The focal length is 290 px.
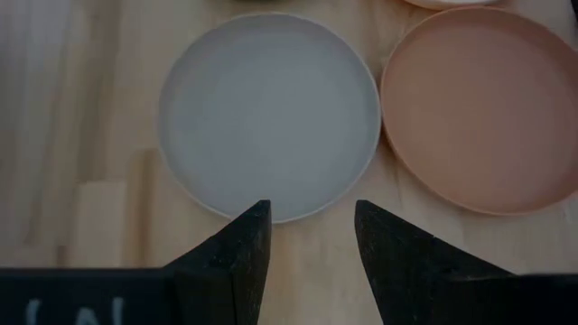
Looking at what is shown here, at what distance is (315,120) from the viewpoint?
0.842 feet

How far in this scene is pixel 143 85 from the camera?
0.265m

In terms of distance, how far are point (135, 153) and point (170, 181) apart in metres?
0.040

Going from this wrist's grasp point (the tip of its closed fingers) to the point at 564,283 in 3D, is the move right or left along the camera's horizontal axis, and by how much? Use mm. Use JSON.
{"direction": "right", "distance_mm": 23}

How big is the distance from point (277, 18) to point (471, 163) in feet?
0.706

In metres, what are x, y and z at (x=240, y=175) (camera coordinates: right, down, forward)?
(-0.042, 0.008, 0.245)

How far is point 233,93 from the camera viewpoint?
0.262 meters

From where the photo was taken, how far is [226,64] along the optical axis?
0.883 feet

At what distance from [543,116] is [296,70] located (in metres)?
0.224

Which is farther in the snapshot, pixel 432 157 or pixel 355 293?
pixel 432 157

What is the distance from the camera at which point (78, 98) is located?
0.261 metres

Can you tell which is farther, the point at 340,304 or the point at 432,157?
the point at 432,157

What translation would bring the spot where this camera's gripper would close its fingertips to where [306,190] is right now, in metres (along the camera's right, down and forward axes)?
(0.003, 0.002, 0.133)

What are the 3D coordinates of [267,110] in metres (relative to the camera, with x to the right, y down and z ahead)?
(-0.021, -0.049, 0.259)

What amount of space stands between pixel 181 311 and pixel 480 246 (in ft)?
0.855

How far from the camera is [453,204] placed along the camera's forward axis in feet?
0.788

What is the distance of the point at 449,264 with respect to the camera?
0.061 m

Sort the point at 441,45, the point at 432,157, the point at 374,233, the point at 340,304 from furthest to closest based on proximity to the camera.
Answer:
the point at 441,45, the point at 432,157, the point at 340,304, the point at 374,233

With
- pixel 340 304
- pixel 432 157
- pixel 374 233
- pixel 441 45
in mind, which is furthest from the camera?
pixel 441 45

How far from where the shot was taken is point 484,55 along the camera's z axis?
271mm

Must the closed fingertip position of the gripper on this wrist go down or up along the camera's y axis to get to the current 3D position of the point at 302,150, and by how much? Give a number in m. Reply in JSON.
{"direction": "up", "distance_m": 0.032}

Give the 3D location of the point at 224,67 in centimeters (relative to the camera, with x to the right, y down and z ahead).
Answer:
(-6.2, -9.1, 26.9)

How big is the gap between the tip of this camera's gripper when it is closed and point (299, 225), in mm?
130

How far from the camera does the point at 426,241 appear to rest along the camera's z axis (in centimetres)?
7.3

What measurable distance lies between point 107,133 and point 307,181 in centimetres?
18.0

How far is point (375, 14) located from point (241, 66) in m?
0.140

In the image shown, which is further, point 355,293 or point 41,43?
point 41,43
